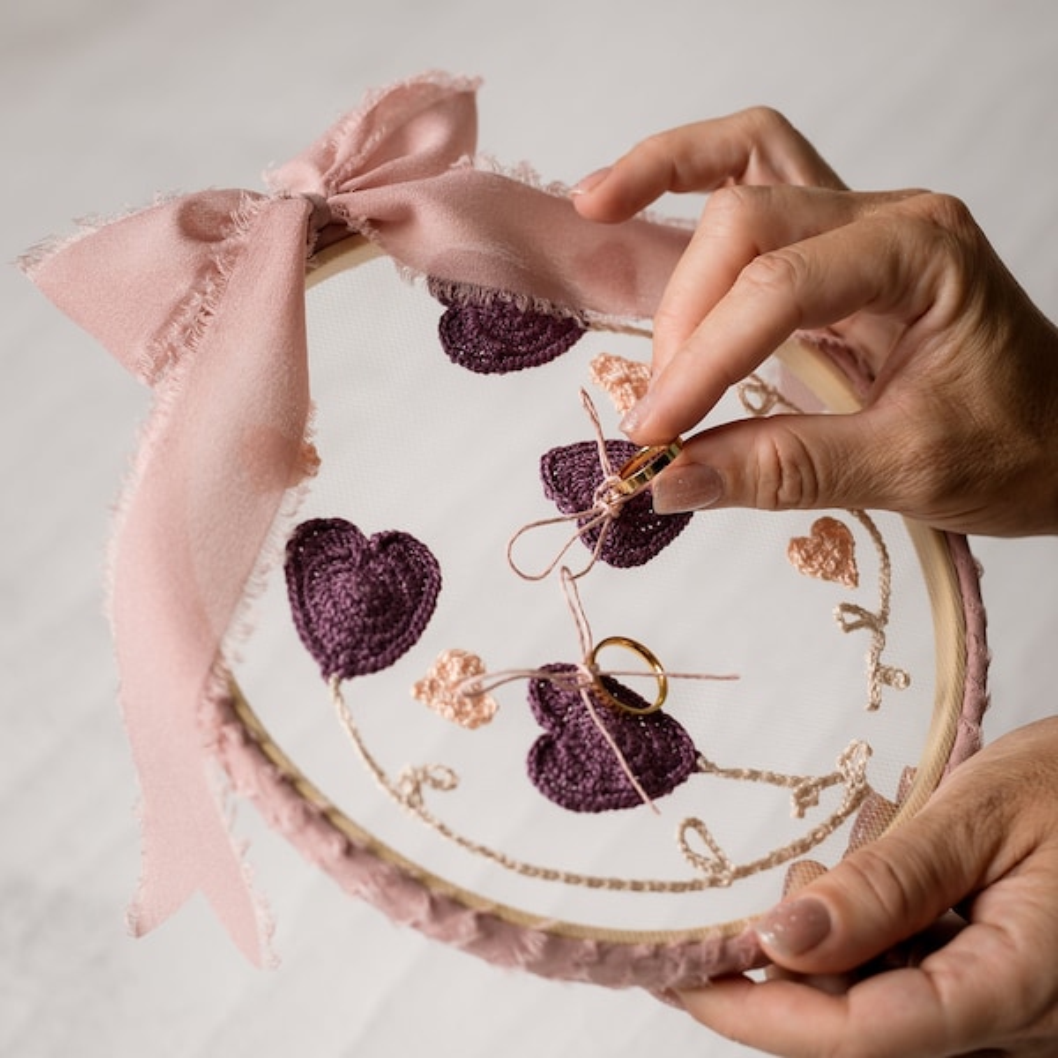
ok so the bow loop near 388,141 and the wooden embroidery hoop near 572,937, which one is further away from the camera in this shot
bow loop
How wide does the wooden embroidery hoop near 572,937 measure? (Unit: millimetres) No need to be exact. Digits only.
192
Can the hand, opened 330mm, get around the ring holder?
Yep.
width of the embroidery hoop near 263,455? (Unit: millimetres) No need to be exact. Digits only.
184
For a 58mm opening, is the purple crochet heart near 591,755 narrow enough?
Yep.
